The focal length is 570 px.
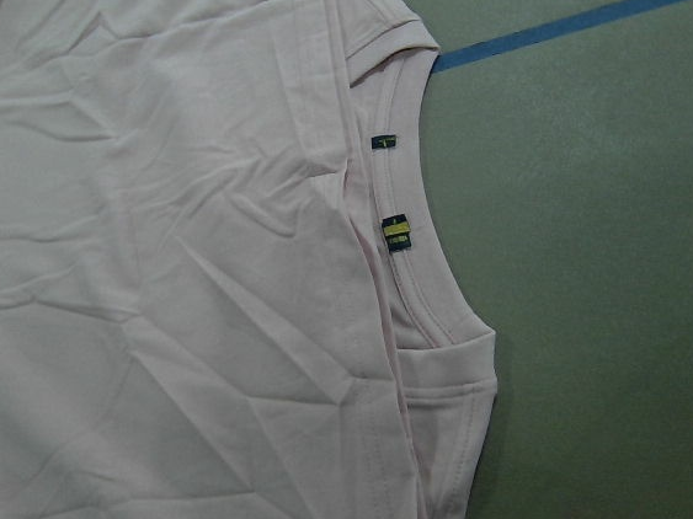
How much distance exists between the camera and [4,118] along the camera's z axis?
372 mm

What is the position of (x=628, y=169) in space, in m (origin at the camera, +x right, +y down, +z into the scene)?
(0.123, -0.040, 0.251)

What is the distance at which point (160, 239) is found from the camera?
305 mm

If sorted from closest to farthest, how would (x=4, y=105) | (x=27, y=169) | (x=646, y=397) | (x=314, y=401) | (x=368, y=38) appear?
1. (x=646, y=397)
2. (x=314, y=401)
3. (x=368, y=38)
4. (x=27, y=169)
5. (x=4, y=105)

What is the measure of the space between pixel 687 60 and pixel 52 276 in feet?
1.116

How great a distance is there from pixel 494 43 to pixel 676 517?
0.223 metres

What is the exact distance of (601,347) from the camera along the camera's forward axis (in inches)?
9.06

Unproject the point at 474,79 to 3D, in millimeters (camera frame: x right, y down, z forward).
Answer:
(64, -91, 287)

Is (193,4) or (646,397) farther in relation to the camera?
(193,4)

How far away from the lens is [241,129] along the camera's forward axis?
315mm

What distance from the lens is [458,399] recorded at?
0.779 ft

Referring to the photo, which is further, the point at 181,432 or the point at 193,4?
the point at 193,4

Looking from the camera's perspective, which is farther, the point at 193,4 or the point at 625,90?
the point at 193,4

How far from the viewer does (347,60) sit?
0.312m

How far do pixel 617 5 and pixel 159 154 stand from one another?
253 millimetres

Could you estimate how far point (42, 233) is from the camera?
32.9cm

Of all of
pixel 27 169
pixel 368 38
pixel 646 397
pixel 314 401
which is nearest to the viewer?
pixel 646 397

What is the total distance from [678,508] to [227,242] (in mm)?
223

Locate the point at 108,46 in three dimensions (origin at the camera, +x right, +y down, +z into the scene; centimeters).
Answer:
(-15.5, -14.0, 36.8)

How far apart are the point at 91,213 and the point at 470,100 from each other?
0.717 ft

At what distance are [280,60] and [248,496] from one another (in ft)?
0.755

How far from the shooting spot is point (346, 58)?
12.29 inches

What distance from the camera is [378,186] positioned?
28.1cm
